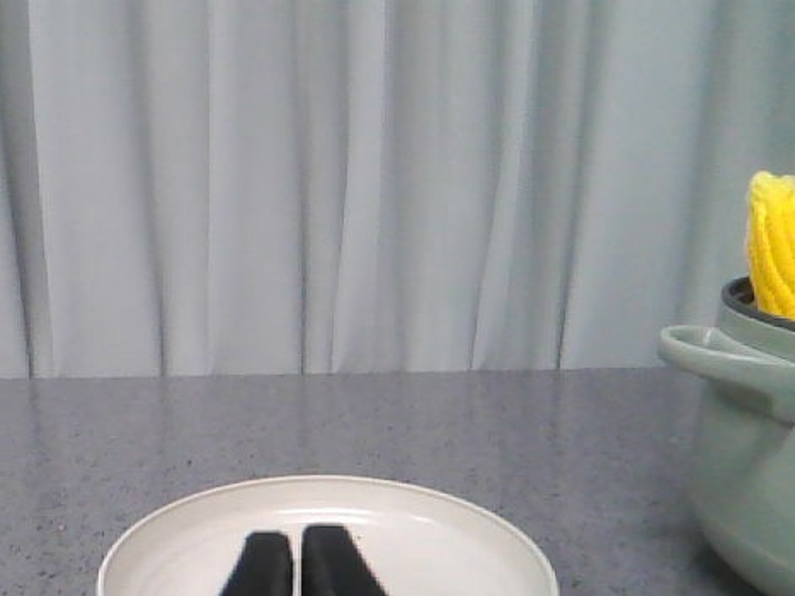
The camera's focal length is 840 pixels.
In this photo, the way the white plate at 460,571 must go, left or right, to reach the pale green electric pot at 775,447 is right.
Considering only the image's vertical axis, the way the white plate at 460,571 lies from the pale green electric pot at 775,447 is down.
